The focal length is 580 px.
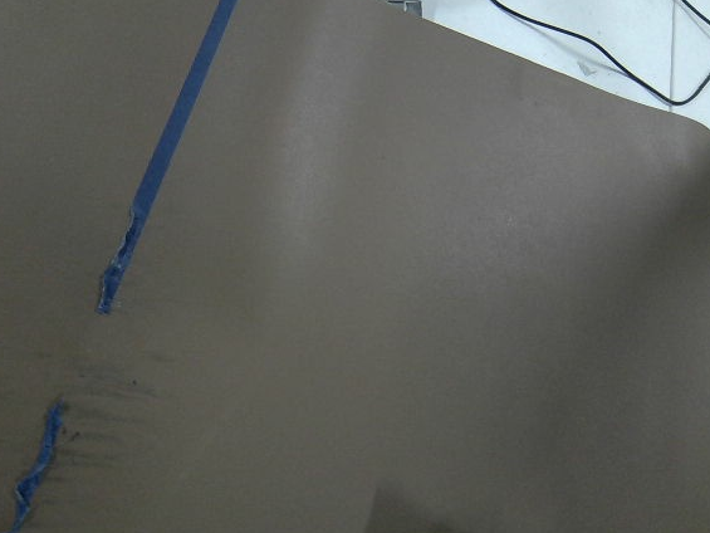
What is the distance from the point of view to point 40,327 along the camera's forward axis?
281 millimetres

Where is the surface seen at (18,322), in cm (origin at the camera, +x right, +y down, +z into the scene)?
(-16.2, 2.7, 27.9)

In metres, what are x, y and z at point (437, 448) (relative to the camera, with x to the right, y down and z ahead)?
(0.044, 0.097, 0.311)

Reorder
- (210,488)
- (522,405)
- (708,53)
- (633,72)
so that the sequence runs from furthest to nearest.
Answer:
(708,53) → (633,72) → (522,405) → (210,488)

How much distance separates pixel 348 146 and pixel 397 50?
3.30 inches

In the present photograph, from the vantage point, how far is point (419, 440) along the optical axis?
310mm

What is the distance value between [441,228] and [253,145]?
4.82 inches

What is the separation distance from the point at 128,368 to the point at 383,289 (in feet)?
0.463

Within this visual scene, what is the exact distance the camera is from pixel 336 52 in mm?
377

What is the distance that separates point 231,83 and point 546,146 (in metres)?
0.209

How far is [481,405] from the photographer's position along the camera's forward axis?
32.6cm

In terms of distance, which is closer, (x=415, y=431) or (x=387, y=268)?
(x=415, y=431)

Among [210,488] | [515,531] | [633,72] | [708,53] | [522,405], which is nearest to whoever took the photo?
[210,488]

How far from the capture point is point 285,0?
14.94 inches

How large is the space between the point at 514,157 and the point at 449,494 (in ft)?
0.703

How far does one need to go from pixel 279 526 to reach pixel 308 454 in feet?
0.117

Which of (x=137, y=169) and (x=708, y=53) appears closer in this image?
(x=137, y=169)

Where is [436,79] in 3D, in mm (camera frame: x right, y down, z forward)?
(54, -124, 390)

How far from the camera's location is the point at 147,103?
13.08 inches

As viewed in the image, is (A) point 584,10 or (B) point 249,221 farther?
(A) point 584,10

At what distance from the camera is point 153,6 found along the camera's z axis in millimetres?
353

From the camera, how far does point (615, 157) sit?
407mm

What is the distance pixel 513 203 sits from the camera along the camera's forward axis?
374 mm
